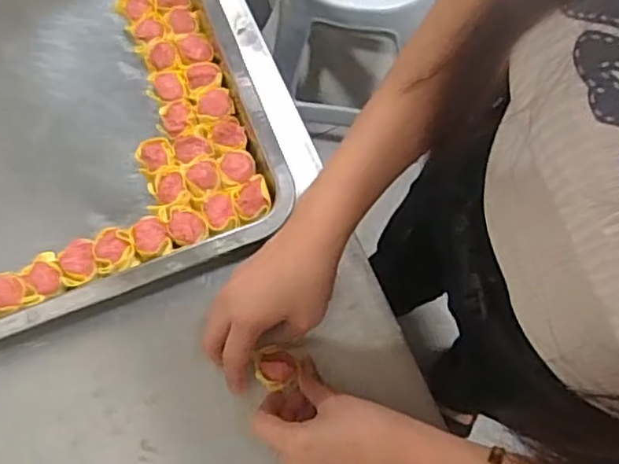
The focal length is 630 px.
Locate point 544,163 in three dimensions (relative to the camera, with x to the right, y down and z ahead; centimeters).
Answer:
(8.9, -2.6, 24.2)

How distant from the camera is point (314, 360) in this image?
51.2cm

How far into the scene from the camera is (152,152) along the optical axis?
0.519 m

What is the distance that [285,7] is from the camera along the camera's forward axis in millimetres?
1058

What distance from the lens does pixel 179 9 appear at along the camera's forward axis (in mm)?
558

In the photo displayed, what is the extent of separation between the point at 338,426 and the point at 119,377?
190mm

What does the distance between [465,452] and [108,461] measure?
273 mm

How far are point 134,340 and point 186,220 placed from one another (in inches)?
4.26

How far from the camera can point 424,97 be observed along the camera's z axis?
382 mm

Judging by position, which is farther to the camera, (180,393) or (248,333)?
(180,393)

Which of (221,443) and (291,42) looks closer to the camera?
(221,443)

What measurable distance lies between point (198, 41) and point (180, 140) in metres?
0.092

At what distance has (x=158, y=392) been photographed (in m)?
0.500

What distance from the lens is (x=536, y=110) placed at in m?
0.236

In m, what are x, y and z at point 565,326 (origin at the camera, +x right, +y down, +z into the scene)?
(0.128, 0.047, 0.319)

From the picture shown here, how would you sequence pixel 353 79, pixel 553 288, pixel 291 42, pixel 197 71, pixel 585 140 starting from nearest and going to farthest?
pixel 585 140, pixel 553 288, pixel 197 71, pixel 291 42, pixel 353 79

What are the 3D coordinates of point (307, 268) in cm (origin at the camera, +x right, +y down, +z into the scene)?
(-0.1, 2.5, 42.2)

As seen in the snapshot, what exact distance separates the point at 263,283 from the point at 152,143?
17.7cm

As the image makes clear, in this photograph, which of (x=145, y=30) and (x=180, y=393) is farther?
(x=145, y=30)

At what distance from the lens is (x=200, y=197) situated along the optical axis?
0.512 metres

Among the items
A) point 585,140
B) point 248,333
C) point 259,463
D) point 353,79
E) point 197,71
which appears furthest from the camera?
point 353,79

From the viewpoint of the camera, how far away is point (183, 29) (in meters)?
0.554

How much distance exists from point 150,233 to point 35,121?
0.556ft
